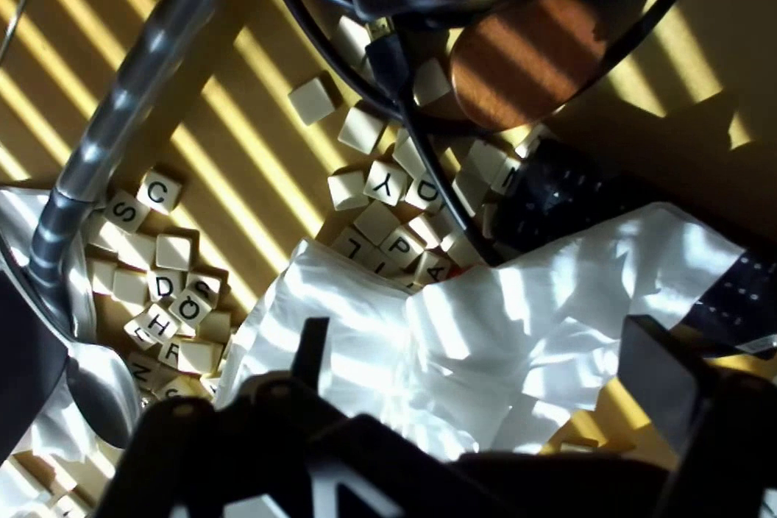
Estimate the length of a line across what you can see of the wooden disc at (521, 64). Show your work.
True span ~ 6.5 cm
Edge pixels: (454, 91), (596, 35)
Span in pixels = sqrt((596 - 454)**2 + (91 - 35)**2) = 153 px
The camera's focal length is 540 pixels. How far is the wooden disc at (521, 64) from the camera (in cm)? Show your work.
Depth = focal length * true span / span in pixels = 540 * 6.5 / 153 = 22.9 cm
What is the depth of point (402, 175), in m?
0.276
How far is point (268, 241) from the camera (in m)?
0.297
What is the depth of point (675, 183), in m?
0.280
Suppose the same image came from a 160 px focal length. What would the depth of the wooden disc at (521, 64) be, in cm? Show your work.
Depth = focal length * true span / span in pixels = 160 * 6.5 / 153 = 6.8 cm
